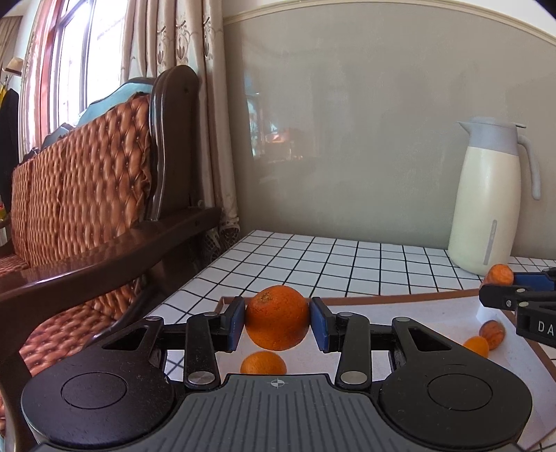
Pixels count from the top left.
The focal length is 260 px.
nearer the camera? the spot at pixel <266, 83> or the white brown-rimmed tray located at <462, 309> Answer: white brown-rimmed tray located at <462, 309>
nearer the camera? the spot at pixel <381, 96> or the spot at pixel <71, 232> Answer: spot at pixel <381, 96>
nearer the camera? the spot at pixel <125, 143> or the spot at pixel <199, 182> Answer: spot at pixel <125, 143>
